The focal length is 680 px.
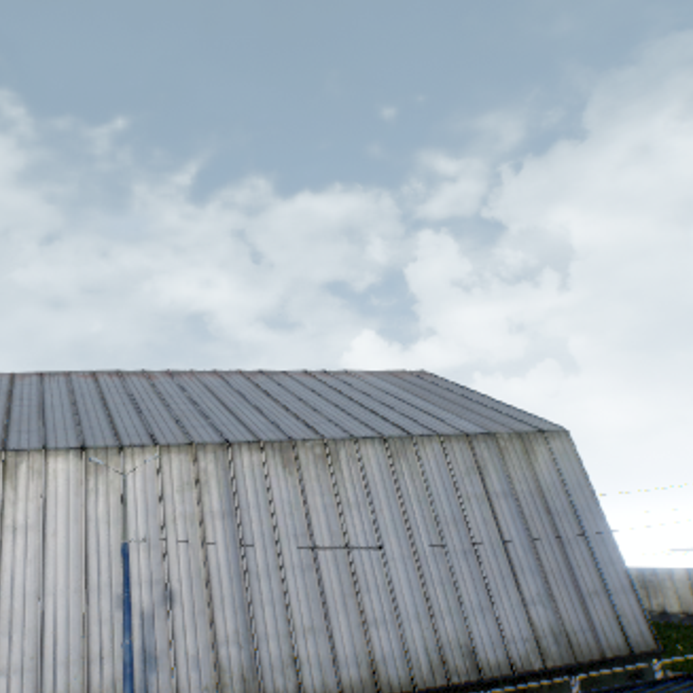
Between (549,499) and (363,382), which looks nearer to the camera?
(549,499)

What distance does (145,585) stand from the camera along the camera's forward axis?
2390 centimetres

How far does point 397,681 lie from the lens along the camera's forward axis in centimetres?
2604

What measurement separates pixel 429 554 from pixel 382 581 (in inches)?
98.9

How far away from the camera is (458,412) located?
3687cm

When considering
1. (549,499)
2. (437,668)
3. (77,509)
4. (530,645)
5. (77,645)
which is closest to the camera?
(77,645)

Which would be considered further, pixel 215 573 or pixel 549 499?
pixel 549 499

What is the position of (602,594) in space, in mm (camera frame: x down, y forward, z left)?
(10454, 31552, -10523)

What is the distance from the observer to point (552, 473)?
33.8 meters

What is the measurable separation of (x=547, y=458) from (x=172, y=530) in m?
18.2

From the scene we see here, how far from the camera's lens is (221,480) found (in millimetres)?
26980

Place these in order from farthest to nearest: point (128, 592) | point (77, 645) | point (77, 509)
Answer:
point (77, 509) → point (77, 645) → point (128, 592)

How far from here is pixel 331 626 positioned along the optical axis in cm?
2600

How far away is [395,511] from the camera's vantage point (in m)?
29.5

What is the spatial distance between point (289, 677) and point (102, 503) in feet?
29.4

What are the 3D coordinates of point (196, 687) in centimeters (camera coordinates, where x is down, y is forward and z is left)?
(1139, 2308, 518)

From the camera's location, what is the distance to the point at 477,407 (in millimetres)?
38240

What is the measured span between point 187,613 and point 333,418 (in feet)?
39.0

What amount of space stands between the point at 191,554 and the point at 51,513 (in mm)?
5295

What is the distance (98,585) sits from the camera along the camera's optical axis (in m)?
23.3

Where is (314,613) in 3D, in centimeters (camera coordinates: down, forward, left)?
(986, 2597, 139)

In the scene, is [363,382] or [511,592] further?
[363,382]

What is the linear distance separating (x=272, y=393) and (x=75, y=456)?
44.0 ft
